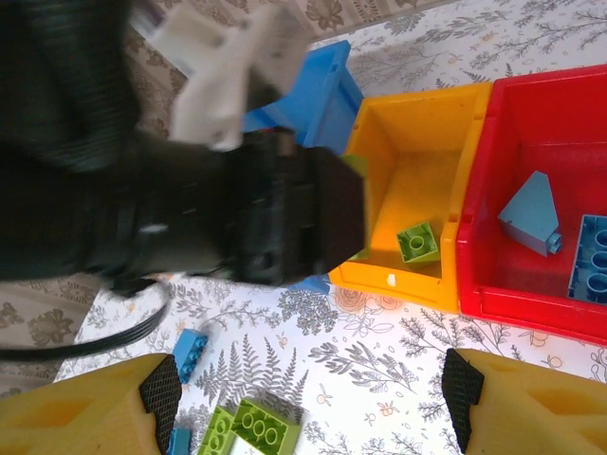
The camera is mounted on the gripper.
How far ahead of the fingertips, along the gripper's axis, is the blue brick at x=191, y=345, in cm? Round it.

26

State the lateral offset of the lime green brick at x=418, y=244 with respect to the gripper tips. [cm] Round it.

10 right

fingers to the blue bin at x=321, y=106 how far
[cm] Round it.

29

